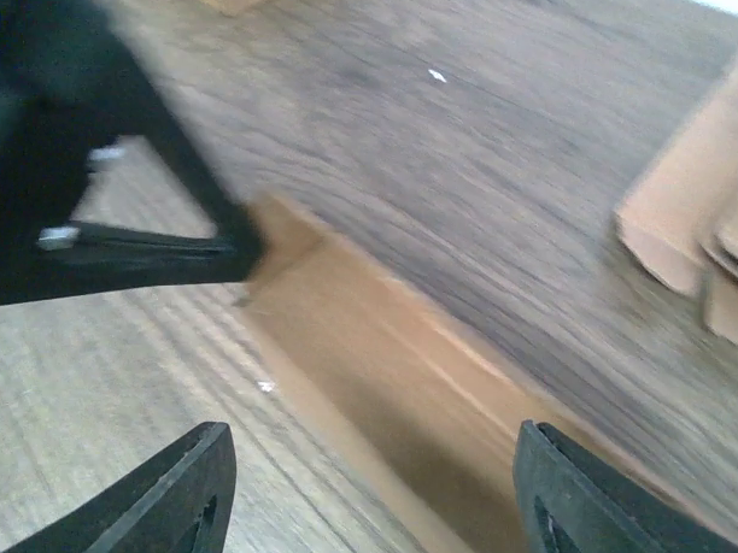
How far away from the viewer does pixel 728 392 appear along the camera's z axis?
0.781ft

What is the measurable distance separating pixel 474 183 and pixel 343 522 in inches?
8.72

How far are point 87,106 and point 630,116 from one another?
366 millimetres

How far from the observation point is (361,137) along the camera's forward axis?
34.7 centimetres

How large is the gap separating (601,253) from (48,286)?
280 mm

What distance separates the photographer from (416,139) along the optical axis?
1.130ft

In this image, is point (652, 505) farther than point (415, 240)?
No

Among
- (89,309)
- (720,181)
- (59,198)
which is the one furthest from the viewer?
(720,181)

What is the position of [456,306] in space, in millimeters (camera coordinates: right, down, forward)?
(50, 17, 270)

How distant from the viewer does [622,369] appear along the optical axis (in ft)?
0.810

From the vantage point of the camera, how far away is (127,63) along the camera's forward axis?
97 mm

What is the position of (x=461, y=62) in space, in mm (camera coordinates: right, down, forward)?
(77, -179, 391)

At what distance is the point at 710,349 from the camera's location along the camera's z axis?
0.820ft

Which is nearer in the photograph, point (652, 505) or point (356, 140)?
point (652, 505)

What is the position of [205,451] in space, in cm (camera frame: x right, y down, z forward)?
(-2.9, 3.1, 8.3)

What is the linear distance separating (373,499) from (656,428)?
144 mm

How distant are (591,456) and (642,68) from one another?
15.94 inches

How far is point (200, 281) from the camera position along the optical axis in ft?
0.476

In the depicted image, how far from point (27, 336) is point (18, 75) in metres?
0.251

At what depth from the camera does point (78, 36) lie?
0.079 meters

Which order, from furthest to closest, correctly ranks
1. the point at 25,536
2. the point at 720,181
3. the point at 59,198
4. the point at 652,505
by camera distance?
the point at 720,181 > the point at 25,536 > the point at 59,198 > the point at 652,505

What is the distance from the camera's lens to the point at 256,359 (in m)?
0.258
